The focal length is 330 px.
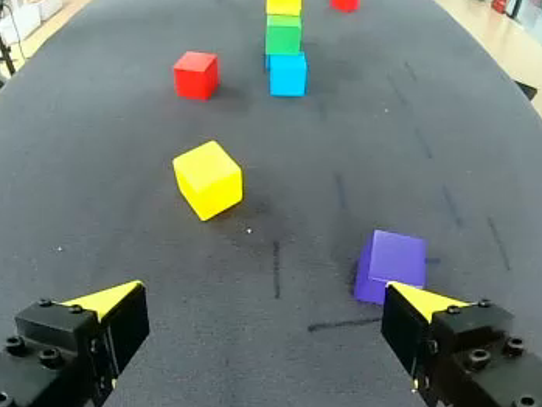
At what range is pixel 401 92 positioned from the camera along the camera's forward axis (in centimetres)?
28.9

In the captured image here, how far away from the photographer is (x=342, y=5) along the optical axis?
0.412 metres

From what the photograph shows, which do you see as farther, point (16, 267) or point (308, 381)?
point (16, 267)

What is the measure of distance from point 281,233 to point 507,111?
0.294 m

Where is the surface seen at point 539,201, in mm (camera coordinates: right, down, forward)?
(228, 4, 211)

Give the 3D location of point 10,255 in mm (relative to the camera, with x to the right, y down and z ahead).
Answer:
(-182, 41, 174)

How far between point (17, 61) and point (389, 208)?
9.135 feet

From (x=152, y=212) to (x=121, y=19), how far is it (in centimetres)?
36.4

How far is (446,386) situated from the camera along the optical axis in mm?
60

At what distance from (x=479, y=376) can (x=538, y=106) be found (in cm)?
242.5

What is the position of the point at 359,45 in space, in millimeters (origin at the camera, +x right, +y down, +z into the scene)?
(104, -184, 344)

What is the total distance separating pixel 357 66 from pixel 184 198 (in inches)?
9.04

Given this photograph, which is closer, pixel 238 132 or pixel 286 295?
pixel 286 295

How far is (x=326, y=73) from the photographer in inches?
11.92

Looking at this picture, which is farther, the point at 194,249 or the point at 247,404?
the point at 194,249

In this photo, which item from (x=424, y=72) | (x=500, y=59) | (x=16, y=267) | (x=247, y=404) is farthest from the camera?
(x=500, y=59)

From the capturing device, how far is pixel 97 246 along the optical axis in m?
0.185

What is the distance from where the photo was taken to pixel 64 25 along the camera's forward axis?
398 mm

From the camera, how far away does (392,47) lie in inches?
13.71

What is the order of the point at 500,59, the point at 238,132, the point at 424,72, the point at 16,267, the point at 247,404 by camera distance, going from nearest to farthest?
the point at 247,404 < the point at 16,267 < the point at 238,132 < the point at 424,72 < the point at 500,59

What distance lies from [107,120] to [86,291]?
0.156 metres

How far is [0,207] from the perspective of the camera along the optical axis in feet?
0.644

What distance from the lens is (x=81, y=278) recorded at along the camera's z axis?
0.562 ft
